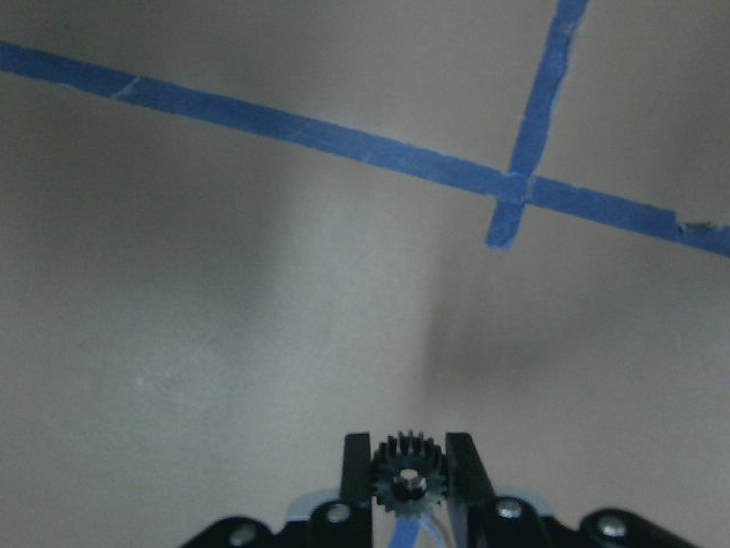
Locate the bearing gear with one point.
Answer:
(408,471)

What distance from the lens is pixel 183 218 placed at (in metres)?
0.20

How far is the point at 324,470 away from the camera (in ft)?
0.69

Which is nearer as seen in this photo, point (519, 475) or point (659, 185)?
point (659, 185)

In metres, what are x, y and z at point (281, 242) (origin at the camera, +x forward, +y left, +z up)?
(0.194, 0.030, 0.011)

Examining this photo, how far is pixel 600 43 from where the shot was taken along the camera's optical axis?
174mm

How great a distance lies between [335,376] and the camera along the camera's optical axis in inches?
7.97

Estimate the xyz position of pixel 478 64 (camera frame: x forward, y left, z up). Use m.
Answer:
(0.178, -0.037, 0.070)

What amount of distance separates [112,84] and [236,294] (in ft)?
0.28

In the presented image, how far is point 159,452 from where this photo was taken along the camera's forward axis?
21.4 centimetres

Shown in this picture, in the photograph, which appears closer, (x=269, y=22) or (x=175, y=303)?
(x=269, y=22)

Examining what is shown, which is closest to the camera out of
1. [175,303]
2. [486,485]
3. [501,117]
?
[486,485]

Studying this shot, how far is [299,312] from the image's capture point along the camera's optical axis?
0.652ft

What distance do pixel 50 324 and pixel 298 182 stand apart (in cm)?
11.2

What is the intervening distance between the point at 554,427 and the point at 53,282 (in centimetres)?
19.7

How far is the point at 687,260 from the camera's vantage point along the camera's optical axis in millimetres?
185

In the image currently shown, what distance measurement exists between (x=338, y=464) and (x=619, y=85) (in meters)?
0.17

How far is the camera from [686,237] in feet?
0.60
